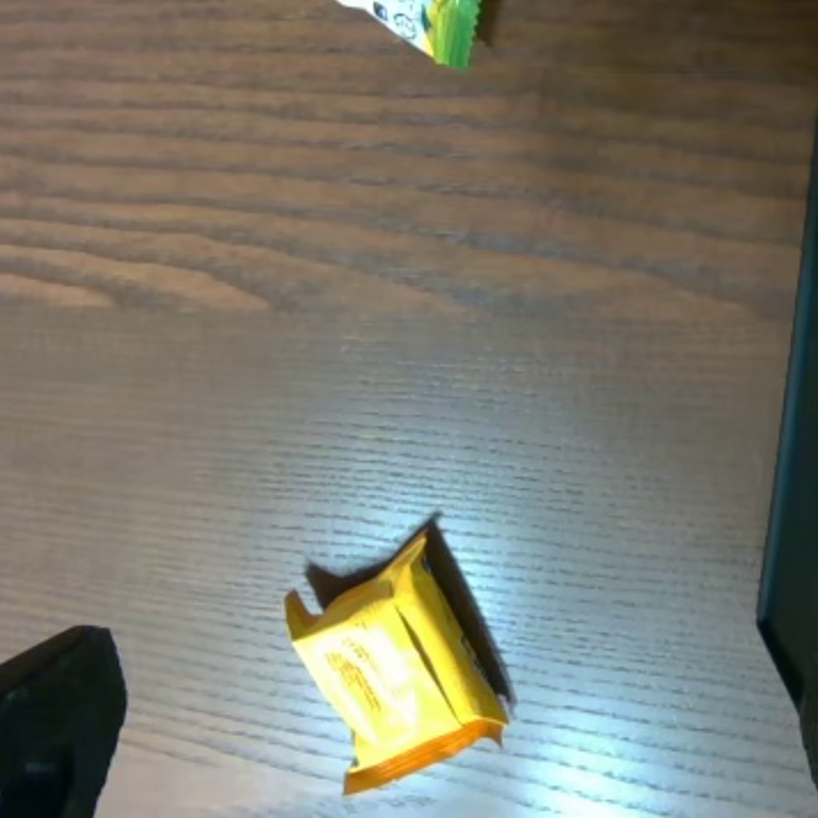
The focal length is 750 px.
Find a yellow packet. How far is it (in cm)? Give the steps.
Location: (388, 656)
Edge pixels: (362, 584), (429, 764)
Apparent size = √((429 - 362)² + (764 - 584)²) = 192 px
Real size ≈ 6.6 cm
Depth = focal length · real size / apparent size = 750 · 6.6 / 192 = 25.8 cm
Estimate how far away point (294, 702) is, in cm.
28.3
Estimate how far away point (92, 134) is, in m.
0.26
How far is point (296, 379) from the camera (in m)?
0.26
